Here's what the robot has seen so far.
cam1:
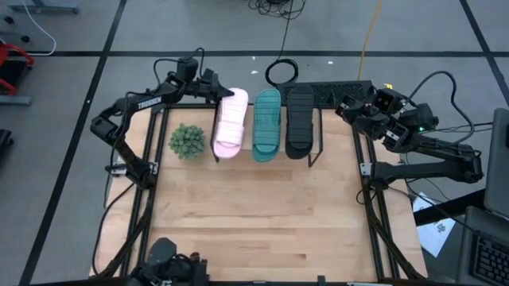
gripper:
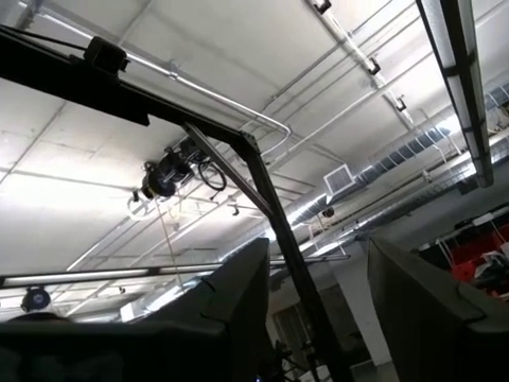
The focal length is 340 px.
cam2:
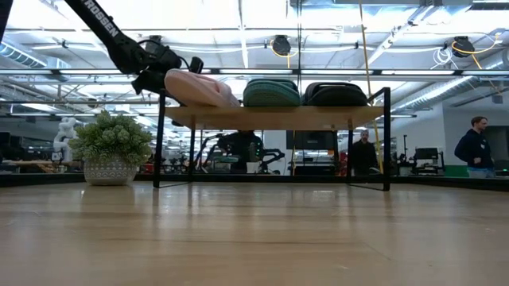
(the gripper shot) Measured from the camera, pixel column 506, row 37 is 3.02 metres away.
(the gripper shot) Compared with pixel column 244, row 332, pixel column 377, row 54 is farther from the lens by 2.76 metres.
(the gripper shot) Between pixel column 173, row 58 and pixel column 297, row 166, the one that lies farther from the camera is pixel column 297, row 166.
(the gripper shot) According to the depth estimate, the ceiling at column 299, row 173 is 4.29 metres from the camera.
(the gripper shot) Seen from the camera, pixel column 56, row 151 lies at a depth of 2.60 metres.
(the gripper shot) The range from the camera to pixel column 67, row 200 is 3.08 metres.
